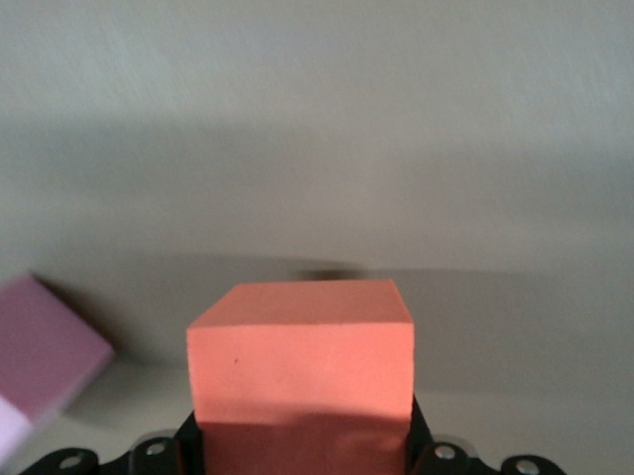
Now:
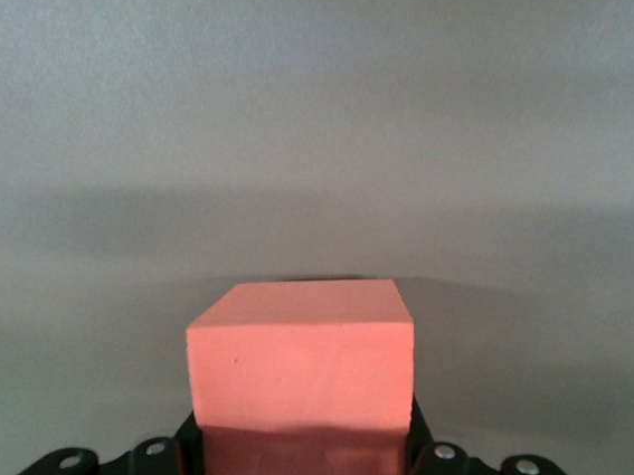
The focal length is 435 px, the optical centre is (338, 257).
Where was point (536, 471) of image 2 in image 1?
on the gripper
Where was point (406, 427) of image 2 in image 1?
moved
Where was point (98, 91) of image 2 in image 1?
out of view
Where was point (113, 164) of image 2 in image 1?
out of view
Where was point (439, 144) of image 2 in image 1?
out of view
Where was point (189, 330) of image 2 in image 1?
moved
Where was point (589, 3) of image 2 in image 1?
out of view
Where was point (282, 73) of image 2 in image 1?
out of view
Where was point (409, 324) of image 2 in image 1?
moved
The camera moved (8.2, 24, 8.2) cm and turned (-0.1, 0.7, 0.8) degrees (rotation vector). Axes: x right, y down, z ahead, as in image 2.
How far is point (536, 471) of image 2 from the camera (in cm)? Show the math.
Same point in image 1: it moves with the camera, so can't triangulate
Estimated depth ≈ 10.4 cm
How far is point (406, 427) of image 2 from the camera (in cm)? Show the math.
Same point in image 1: it moved, so can't triangulate
Estimated depth ≈ 11.9 cm
